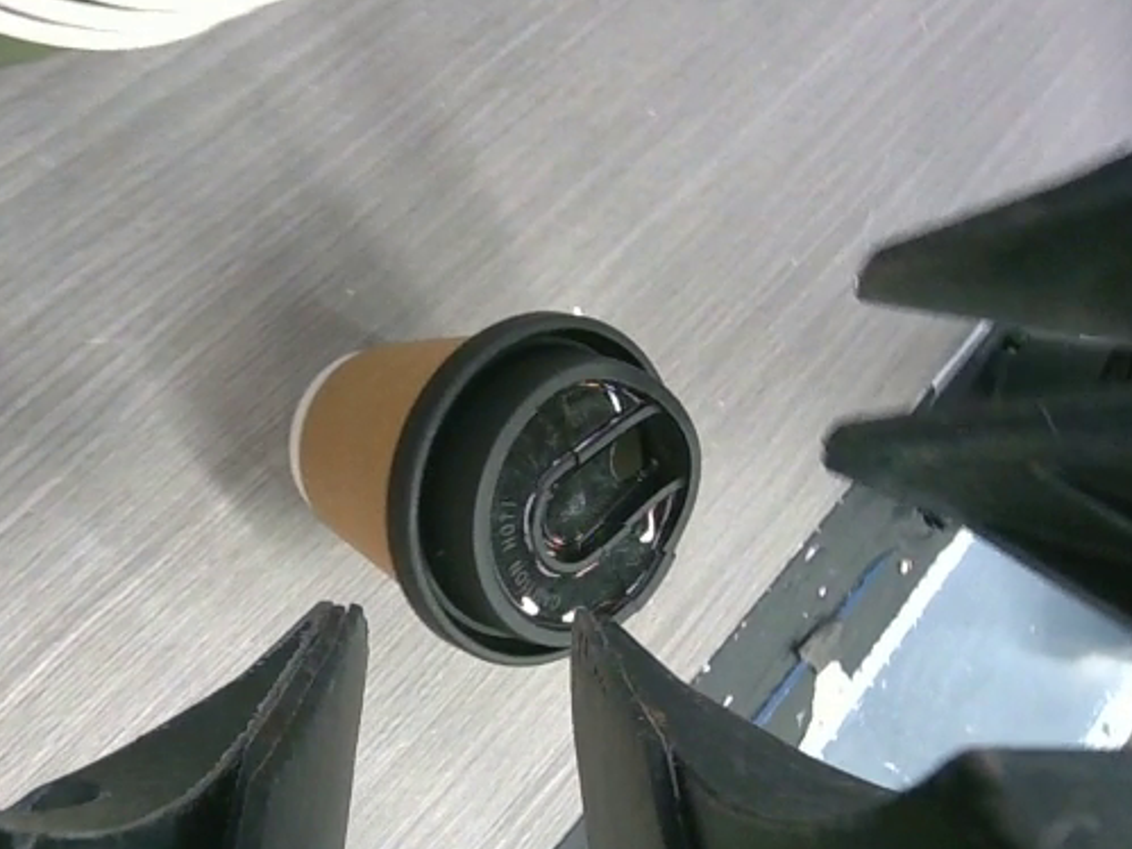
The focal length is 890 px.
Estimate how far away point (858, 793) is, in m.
0.072
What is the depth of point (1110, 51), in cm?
55.0
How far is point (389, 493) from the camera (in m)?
0.204
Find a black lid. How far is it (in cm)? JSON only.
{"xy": [543, 482], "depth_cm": 20.5}
